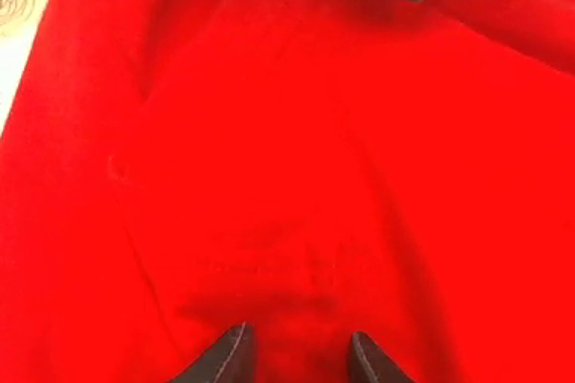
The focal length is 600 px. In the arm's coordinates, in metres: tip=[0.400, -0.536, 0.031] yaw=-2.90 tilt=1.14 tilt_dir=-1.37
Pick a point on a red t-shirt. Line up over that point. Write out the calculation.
Red t-shirt: pixel (524, 174)
Where the gripper would land: (297, 342)
Error right in the picture: about 0.061 m
Error up in the picture: about 0.046 m
Picture right, in the arm's axes = (cos(yaw), sin(yaw)) = (cos(-2.90), sin(-2.90)) = (-0.971, -0.239)
Picture up, in the arm's axes = (-sin(yaw), cos(yaw)) = (0.239, -0.971)
Move = error right * picture right + error up * picture up = 0.061 * (-0.971, -0.239) + 0.046 * (0.239, -0.971) = (-0.048, -0.059) m
New position = tip + move = (0.400, -0.536) + (-0.048, -0.059) = (0.352, -0.595) m
Length of the move = sqrt((-0.048)^2 + (-0.059)^2) = 0.076 m
Lined up before the move (within 0.02 m)? 0.076 >= 0.02, so no
